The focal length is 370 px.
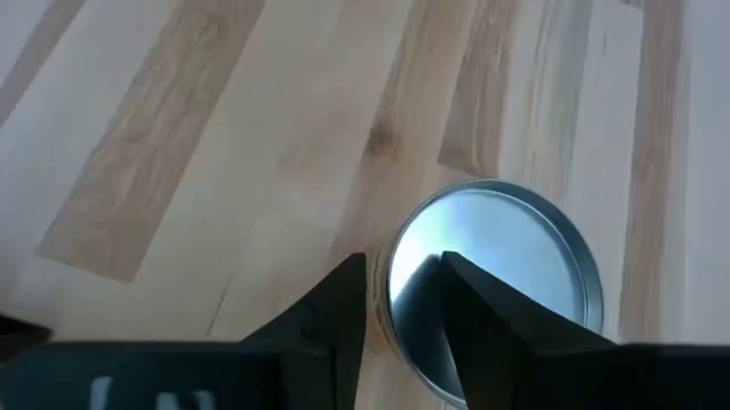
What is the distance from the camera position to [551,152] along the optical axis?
241mm

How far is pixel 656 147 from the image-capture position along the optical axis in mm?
258

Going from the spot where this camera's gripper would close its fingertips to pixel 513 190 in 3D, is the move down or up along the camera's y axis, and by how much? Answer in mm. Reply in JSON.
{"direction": "up", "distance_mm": 24}

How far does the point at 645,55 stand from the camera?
0.28m

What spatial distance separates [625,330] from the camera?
219 mm

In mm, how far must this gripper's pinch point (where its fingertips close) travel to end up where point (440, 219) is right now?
20

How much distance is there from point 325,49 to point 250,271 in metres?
0.14

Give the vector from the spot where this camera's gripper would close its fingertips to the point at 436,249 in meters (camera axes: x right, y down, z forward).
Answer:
(0.010, -0.005, 0.004)

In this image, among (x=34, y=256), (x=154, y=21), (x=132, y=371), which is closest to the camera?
(x=132, y=371)

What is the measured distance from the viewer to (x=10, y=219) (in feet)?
0.58

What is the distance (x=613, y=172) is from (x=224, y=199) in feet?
0.81

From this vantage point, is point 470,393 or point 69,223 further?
point 69,223

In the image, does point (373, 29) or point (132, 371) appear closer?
point (132, 371)

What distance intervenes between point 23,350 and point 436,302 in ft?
0.56

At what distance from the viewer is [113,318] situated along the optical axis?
0.17 metres

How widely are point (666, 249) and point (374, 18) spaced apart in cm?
24.3

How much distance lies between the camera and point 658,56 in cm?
28.0

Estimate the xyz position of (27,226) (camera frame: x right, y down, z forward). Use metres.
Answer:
(-0.165, 0.009, 0.178)

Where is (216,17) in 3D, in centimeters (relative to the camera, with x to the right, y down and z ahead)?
(-9.3, -11.4, 22.2)

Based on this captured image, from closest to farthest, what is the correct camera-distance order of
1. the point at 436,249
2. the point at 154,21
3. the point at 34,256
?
the point at 436,249
the point at 34,256
the point at 154,21

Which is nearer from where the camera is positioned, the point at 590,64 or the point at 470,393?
the point at 470,393

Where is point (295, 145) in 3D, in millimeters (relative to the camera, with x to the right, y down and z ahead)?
(-42, -35, 211)

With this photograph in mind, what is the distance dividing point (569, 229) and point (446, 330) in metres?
0.06

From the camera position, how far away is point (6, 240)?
0.572 ft

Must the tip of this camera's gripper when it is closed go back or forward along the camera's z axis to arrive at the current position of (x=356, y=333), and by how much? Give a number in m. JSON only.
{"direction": "back", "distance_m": 0.034}

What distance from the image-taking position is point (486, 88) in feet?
0.80

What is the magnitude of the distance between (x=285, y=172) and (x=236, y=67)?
2.79 inches
